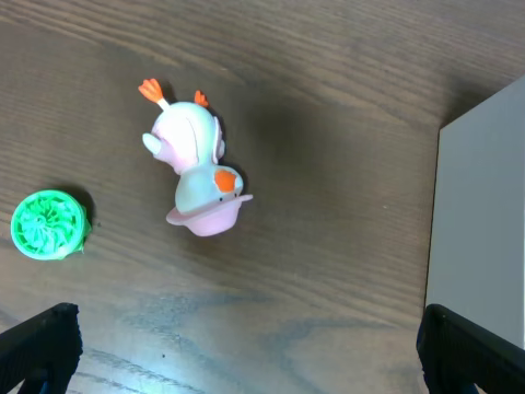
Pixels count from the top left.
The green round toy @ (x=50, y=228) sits 21.4 cm from the gripper's fingertips.
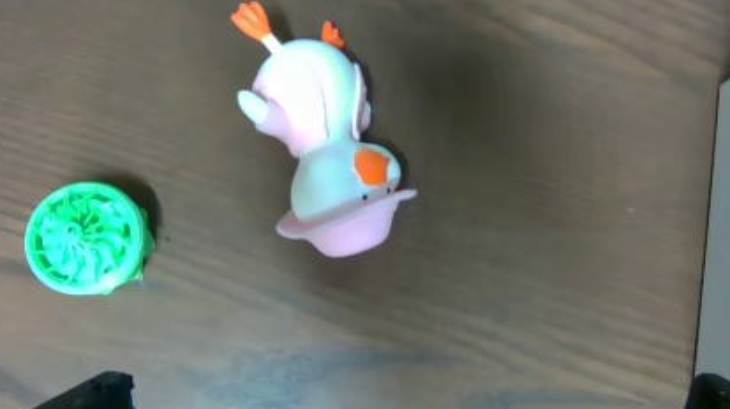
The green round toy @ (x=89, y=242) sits 21.4 cm from the gripper's fingertips.
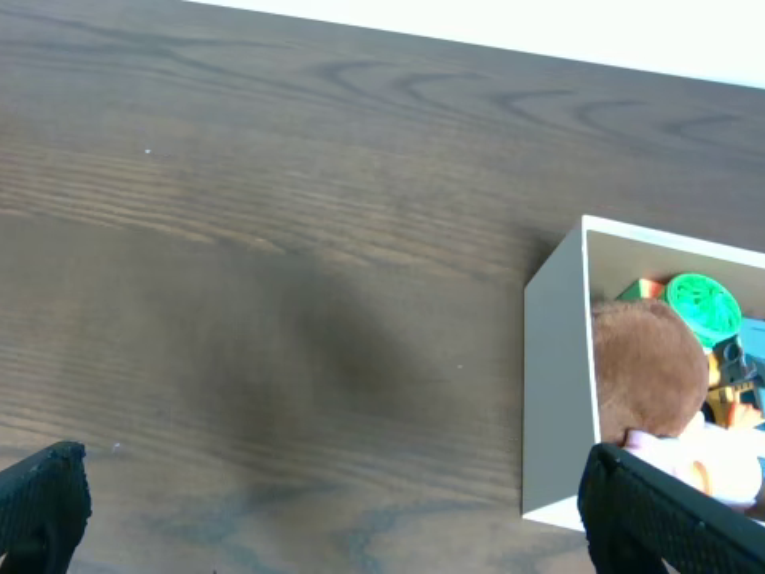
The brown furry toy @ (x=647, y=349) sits 29.0 cm from the gripper's fingertips.
